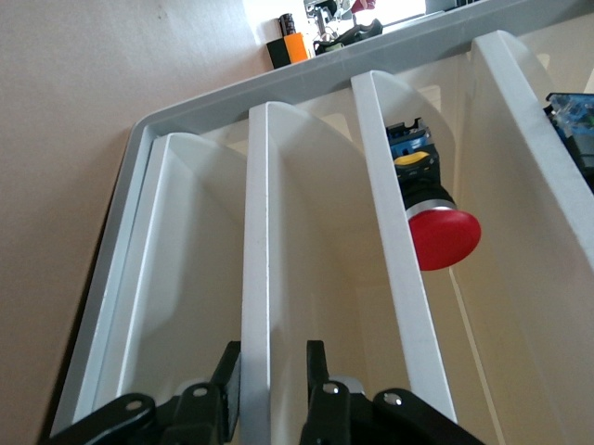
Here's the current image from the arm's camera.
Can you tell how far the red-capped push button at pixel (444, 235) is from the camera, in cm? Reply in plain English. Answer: The camera sees the red-capped push button at pixel (444, 235) at a depth of 15.4 centimetres.
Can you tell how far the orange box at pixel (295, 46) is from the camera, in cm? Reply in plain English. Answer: In camera coordinates, the orange box at pixel (295, 46) has a depth of 62.3 centimetres.
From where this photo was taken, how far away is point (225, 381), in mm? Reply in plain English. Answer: The estimated depth of point (225, 381) from the camera is 126 millimetres.
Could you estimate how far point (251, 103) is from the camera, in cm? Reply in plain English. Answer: Looking through the camera, point (251, 103) is about 22.5 centimetres away.
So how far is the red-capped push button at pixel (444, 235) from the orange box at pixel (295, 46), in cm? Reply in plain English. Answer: In the real scene, the red-capped push button at pixel (444, 235) and the orange box at pixel (295, 46) are separated by 57.0 centimetres, point to point.
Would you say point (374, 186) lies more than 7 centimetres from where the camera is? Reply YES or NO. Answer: YES.
